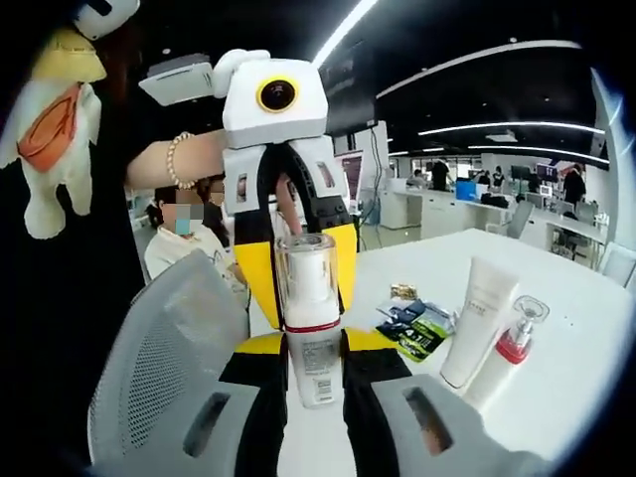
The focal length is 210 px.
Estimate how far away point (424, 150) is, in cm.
476.8
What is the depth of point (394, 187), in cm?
357.4
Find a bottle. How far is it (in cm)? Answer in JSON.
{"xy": [305, 257], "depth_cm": 9.2}
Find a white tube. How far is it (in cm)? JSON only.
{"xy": [491, 290], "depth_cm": 14.0}
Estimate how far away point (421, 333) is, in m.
0.31
